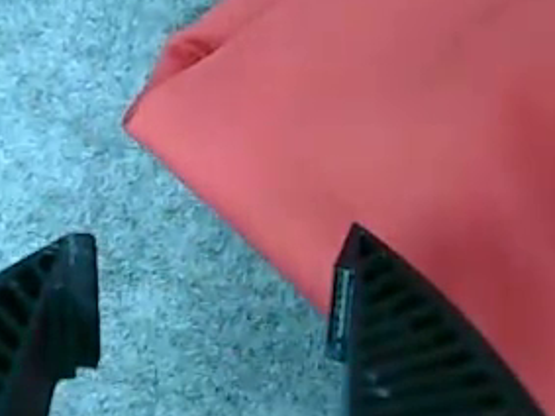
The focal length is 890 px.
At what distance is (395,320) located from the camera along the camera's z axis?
11.0cm

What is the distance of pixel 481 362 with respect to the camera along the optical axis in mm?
103

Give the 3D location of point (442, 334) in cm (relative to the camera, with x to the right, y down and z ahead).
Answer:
(1.8, 1.4, 10.8)

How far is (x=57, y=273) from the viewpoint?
0.390 feet

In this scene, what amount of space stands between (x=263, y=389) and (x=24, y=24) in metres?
0.099

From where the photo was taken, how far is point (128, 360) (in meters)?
0.200

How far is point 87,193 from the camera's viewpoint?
0.182 metres

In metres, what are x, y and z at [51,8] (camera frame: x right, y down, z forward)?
(-0.043, -0.038, 0.166)

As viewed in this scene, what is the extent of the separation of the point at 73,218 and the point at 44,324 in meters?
0.074

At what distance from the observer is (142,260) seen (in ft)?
0.627

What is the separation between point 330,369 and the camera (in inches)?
8.30

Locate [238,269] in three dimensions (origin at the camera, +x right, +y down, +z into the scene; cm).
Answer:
(-0.9, 1.3, 19.6)

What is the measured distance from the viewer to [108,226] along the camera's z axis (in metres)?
0.187

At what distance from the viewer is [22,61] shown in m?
0.169
